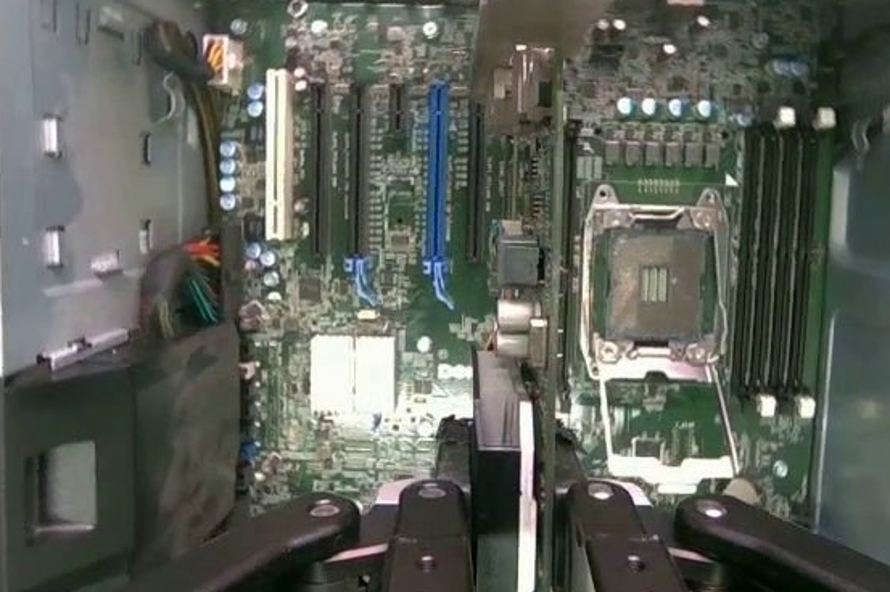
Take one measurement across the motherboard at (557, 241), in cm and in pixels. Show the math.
Physical size ≈ 30.3 cm
Edge pixels: (246, 237), (821, 245)
Apparent size = √((821 - 246)² + (245 - 237)²) = 575 px
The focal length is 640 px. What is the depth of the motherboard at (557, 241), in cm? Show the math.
Distance = focal length · physical size / apparent size = 640 · 30.3 / 575 = 33.7 cm
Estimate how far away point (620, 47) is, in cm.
31.6
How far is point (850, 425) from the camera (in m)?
0.309
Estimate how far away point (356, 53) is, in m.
0.329
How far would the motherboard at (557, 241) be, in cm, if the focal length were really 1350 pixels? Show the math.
Distance = focal length · physical size / apparent size = 1350 · 30.3 / 575 = 71.1 cm
